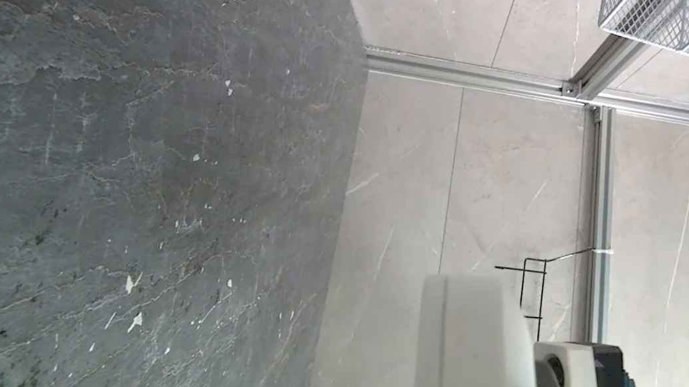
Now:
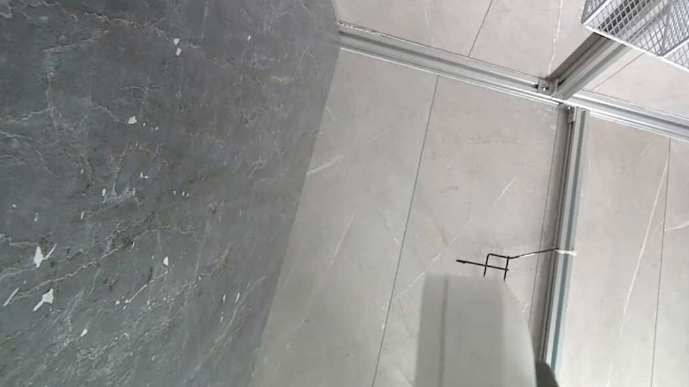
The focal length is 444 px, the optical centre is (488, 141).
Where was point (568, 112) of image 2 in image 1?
[595, 112]
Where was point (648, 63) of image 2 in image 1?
[669, 57]
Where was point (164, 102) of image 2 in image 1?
[221, 138]
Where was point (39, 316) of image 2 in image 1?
[132, 336]
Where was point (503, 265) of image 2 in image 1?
[541, 268]
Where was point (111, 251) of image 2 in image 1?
[185, 277]
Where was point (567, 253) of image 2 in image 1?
[604, 252]
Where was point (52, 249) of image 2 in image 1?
[139, 277]
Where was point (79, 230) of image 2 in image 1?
[158, 259]
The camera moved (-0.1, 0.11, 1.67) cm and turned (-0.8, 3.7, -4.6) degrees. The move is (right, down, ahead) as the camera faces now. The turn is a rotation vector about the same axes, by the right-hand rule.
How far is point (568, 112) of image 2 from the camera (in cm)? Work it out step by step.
Match in image 1: (595, 112)
Lens distortion: small
With the camera's turn undone = (595, 112) rotated by (0.8, -3.7, 4.6) degrees = (567, 114)
Disparity in y = 114 − 112 = 2 px, too small to triangulate
Estimated depth ≈ 90.6 cm
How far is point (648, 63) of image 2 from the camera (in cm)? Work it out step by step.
Match in image 1: (669, 57)
Lens distortion: small
With the camera's turn undone = (669, 57) rotated by (0.8, -3.7, 4.6) degrees = (643, 66)
Disparity in x = 643 − 648 = -5 px, too small to triangulate
Estimated depth ≈ 72.9 cm
